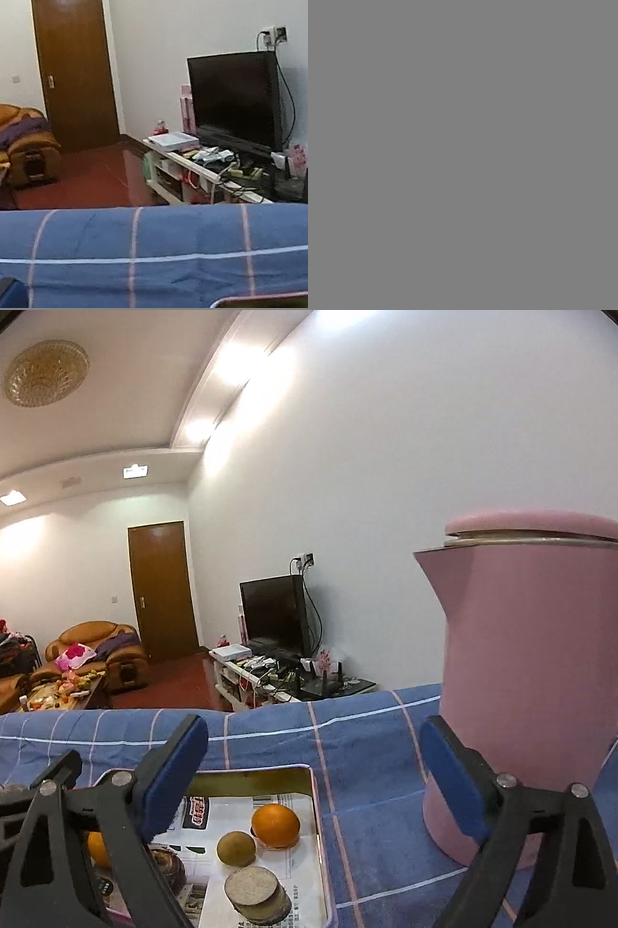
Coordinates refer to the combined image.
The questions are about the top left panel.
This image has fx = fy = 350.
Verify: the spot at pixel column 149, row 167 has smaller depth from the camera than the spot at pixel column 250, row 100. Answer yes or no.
no
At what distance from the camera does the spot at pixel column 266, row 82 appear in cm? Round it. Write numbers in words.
one hundred forty-three centimetres
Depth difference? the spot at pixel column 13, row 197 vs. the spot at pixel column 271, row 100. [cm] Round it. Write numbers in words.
eighty-seven centimetres
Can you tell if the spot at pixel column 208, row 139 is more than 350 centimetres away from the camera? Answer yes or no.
no
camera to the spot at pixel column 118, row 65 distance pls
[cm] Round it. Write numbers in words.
four hundred twenty-five centimetres
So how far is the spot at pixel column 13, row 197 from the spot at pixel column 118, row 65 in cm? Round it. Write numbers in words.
two hundred forty-six centimetres
